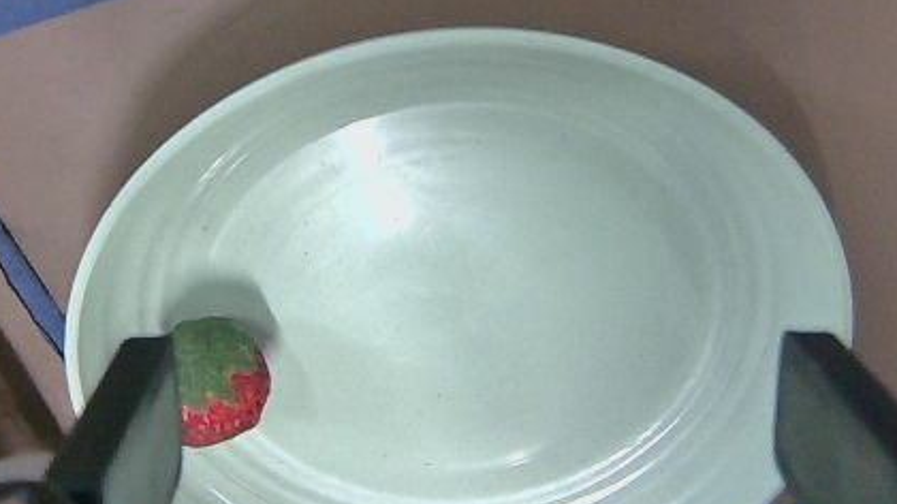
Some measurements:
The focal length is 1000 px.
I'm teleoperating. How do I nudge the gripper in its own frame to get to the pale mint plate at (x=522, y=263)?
0.017 m right, then 0.021 m down, then 0.097 m forward
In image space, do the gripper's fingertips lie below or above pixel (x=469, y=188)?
below
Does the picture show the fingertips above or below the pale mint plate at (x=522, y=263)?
below
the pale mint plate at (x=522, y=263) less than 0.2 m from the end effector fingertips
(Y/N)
Y
